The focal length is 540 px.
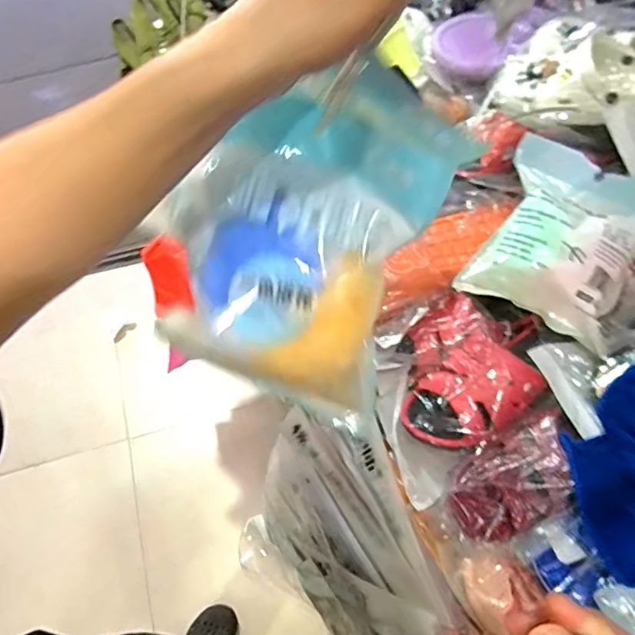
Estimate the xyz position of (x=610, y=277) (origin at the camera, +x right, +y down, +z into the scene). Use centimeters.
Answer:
(30.2, -4.2, 55.3)

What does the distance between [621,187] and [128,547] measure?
1329 mm

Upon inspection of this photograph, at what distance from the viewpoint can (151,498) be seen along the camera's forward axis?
4.545ft

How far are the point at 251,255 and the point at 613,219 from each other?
0.441 m

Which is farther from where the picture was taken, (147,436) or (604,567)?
(147,436)

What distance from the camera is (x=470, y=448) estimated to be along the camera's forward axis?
55.5 centimetres

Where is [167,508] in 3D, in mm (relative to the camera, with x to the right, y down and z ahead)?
(-385, 492, 1378)

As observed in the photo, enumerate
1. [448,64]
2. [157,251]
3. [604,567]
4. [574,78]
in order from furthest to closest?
[157,251]
[448,64]
[574,78]
[604,567]

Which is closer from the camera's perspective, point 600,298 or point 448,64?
point 600,298

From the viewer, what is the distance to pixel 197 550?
132.4cm

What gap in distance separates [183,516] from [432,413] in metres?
1.014

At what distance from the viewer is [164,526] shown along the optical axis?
1357 millimetres

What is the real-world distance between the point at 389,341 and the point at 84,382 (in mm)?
1138

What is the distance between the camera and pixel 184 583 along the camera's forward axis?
4.180 ft

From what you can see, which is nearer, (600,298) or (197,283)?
(197,283)

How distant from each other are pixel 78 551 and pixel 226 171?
4.252ft

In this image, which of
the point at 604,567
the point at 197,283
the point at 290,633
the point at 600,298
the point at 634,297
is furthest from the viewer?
the point at 290,633

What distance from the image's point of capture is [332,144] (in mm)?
341

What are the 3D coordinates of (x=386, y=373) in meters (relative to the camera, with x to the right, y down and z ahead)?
(0.078, 0.063, 0.606)

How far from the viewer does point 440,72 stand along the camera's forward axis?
2.562ft

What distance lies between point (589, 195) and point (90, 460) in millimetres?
1302

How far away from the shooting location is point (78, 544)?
133.2cm

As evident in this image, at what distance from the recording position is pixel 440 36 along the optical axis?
788 mm
